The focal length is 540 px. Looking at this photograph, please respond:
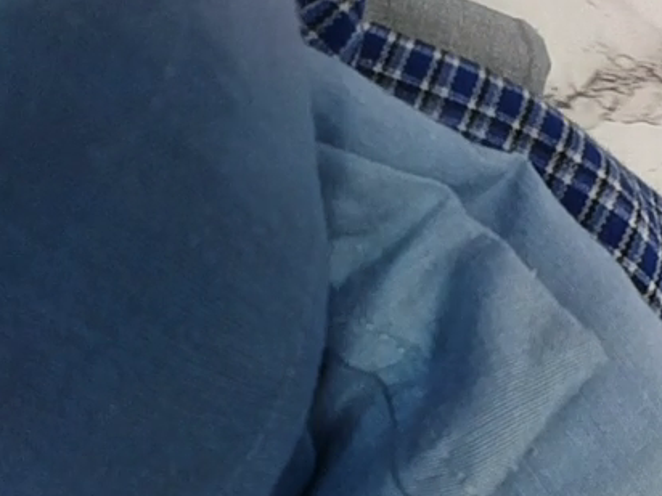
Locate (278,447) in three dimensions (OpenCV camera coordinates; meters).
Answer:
(-0.006, 0.022, 0.058)

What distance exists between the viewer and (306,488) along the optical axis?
6.0 centimetres

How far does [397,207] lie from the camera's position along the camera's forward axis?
0.216ft

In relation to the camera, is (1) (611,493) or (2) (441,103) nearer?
(1) (611,493)

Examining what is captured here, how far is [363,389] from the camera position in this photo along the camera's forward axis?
0.061m

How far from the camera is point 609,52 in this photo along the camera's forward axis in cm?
12.9

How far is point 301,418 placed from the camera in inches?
2.36

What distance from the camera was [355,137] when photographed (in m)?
0.069

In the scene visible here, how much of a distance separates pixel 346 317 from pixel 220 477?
23 mm

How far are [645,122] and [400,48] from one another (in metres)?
0.095

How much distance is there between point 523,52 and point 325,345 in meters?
0.091

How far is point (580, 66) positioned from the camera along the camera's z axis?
12.6 cm

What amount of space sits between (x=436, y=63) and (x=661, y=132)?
0.098 m

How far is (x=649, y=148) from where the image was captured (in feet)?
0.441

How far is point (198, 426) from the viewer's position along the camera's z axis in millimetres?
52

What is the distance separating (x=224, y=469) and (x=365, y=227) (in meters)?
0.033

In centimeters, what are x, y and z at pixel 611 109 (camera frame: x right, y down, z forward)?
(7.5, -3.8, 13.0)

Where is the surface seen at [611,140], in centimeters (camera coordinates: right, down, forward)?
(7.5, -2.9, 13.0)

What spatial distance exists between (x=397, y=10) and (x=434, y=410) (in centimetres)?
8.6

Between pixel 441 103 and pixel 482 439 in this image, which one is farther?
pixel 441 103
